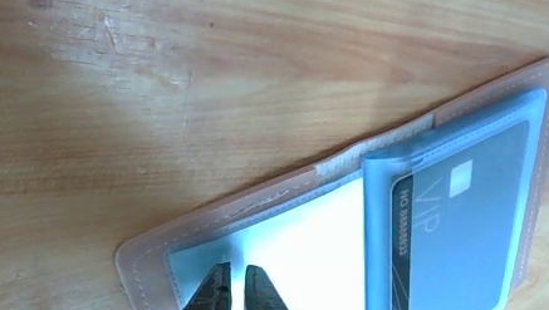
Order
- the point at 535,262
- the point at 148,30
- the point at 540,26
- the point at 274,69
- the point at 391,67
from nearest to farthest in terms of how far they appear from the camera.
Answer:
the point at 148,30
the point at 274,69
the point at 391,67
the point at 540,26
the point at 535,262

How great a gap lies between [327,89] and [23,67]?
0.075 meters

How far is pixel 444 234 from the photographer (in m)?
0.178

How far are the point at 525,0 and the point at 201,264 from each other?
0.409 feet

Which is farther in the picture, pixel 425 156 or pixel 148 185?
pixel 425 156

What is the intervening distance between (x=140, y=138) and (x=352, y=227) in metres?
0.078

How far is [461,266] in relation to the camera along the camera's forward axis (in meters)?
0.193

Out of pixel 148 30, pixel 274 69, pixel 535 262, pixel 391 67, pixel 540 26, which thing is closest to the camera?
pixel 148 30

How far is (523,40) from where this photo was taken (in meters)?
0.181

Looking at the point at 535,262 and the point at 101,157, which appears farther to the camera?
the point at 535,262

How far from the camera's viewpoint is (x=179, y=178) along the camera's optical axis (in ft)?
0.434

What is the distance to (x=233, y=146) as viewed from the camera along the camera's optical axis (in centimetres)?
13.7

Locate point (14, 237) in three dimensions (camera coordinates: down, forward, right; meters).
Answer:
(0.018, 0.115, -0.057)

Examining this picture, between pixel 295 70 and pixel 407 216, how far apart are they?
59 mm

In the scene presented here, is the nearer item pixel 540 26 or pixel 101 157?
pixel 101 157

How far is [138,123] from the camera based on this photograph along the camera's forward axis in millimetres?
120

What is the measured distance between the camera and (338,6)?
0.447ft

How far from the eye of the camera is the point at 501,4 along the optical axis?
0.168 m

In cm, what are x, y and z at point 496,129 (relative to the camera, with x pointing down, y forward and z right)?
(-0.7, 17.2, 6.8)

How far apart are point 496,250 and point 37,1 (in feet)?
0.569

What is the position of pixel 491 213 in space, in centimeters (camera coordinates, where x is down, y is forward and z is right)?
(2.1, 19.0, 7.4)

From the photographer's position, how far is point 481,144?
17.0 cm
